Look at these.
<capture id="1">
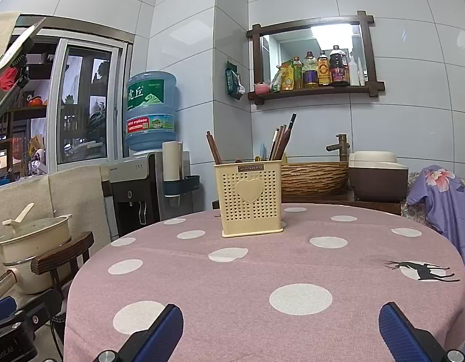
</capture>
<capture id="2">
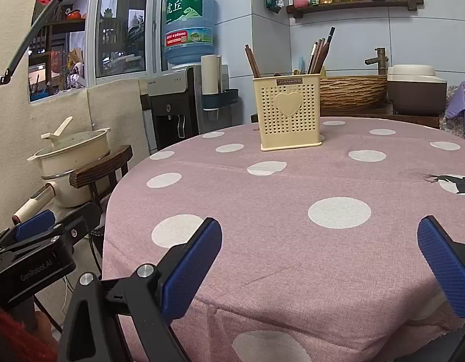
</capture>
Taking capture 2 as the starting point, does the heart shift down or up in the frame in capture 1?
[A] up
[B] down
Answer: B
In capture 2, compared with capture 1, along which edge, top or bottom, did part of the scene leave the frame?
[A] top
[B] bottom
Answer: A
